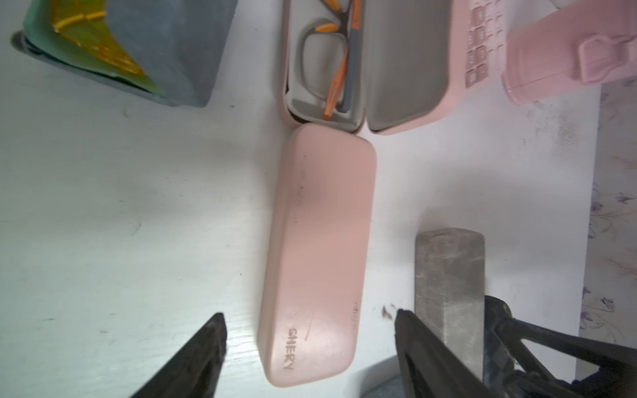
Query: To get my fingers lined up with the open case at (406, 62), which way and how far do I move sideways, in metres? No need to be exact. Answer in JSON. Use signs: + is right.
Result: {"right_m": 0.06}
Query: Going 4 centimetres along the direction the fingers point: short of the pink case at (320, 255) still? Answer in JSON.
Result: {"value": true}
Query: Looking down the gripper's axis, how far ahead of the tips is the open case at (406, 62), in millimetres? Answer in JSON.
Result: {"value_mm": 112}
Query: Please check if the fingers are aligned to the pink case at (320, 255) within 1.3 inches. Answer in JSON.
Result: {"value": true}
